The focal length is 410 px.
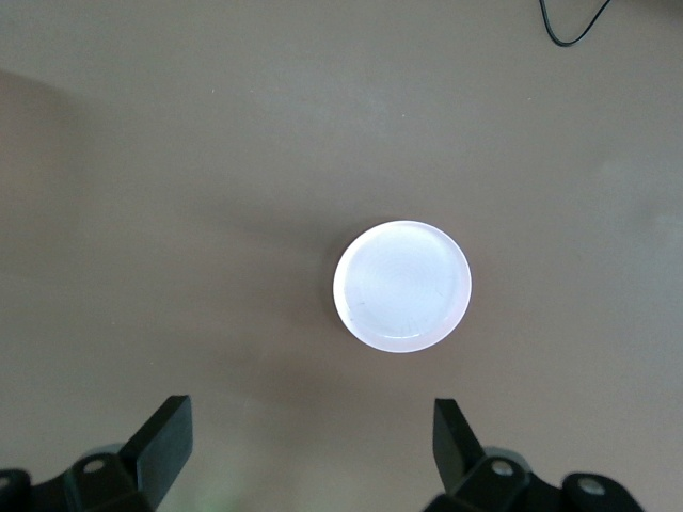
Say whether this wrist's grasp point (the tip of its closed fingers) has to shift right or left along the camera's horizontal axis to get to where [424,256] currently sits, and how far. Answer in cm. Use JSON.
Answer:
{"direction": "right", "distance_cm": 11.9}

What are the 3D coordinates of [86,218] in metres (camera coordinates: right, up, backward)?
(-0.347, 0.053, -0.552)

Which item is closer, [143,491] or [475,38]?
[143,491]

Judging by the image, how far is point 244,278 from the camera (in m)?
0.572

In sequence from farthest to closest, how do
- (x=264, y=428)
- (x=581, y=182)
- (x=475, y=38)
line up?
(x=264, y=428)
(x=581, y=182)
(x=475, y=38)

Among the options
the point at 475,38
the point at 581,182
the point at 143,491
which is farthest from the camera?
the point at 581,182

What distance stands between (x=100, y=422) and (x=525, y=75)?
2.538ft

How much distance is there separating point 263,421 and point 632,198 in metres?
0.610

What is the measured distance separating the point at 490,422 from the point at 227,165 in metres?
0.533

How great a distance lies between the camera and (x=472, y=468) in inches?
4.37

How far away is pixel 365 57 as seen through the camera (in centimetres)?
51.0

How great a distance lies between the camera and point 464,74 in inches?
20.28

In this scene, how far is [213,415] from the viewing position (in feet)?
2.030

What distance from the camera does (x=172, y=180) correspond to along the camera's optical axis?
0.542 m

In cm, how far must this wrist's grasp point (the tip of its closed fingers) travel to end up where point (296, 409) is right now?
48.6

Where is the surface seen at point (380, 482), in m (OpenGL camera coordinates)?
(0.057, -0.354, -0.646)

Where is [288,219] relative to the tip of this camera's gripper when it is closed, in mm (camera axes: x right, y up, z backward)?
(-63, 111, -390)

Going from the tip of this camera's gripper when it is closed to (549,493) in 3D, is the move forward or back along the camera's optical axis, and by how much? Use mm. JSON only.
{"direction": "back", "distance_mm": 62}

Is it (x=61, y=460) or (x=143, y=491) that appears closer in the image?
(x=143, y=491)

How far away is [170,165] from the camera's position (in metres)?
0.538

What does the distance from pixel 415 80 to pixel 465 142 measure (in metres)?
0.101

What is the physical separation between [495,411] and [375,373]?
0.193 metres

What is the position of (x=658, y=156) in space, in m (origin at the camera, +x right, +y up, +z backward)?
(0.414, 0.134, -0.538)

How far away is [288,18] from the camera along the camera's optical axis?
0.500 meters

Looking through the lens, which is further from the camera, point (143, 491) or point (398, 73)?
point (398, 73)

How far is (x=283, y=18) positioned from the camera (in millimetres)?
500

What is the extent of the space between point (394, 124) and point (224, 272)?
301mm
